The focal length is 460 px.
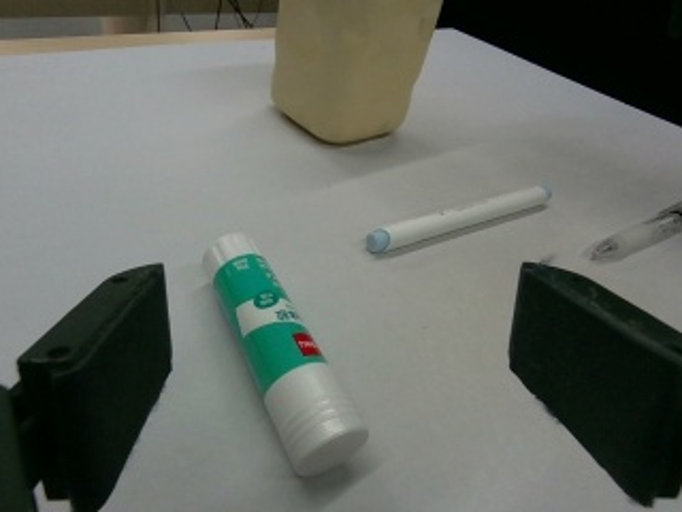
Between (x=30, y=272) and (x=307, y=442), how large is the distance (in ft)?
0.45

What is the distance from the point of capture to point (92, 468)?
62mm

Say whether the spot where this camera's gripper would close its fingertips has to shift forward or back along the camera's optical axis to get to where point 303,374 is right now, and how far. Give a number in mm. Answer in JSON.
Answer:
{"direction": "forward", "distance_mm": 32}

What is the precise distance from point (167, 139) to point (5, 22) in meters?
1.48

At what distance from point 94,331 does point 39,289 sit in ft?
0.46

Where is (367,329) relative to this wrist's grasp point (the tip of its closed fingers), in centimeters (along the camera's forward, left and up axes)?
(8.5, -1.0, -2.5)

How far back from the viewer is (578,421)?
8.4cm

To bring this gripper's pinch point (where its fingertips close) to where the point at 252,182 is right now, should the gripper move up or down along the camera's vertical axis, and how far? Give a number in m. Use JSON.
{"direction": "up", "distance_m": 0.049}

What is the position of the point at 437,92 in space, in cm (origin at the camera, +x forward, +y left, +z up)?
(44.7, -9.1, 15.5)

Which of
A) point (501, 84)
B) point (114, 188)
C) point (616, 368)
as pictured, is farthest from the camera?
point (501, 84)

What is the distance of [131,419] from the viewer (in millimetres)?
73

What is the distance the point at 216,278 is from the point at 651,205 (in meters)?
0.32

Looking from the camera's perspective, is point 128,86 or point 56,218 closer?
point 56,218

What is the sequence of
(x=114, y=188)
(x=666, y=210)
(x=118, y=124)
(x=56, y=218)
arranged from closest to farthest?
1. (x=56, y=218)
2. (x=114, y=188)
3. (x=118, y=124)
4. (x=666, y=210)

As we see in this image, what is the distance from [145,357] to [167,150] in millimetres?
225

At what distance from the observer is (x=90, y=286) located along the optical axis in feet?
0.60

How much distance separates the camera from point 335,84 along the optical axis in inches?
11.05

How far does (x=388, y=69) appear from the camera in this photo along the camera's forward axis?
299mm

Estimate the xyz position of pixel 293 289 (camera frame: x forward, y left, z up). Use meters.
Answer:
(0.207, 0.022, -0.015)

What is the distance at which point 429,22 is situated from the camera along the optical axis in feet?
0.97

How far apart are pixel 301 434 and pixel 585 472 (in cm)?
10.6

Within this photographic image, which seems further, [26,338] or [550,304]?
[26,338]

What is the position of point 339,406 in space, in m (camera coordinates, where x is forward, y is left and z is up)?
(0.141, 0.001, -0.046)

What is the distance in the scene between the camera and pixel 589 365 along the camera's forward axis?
8.0cm

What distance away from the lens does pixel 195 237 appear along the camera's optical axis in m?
0.22

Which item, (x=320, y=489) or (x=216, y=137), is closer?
(x=320, y=489)

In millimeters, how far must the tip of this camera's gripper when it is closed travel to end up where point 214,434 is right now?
76
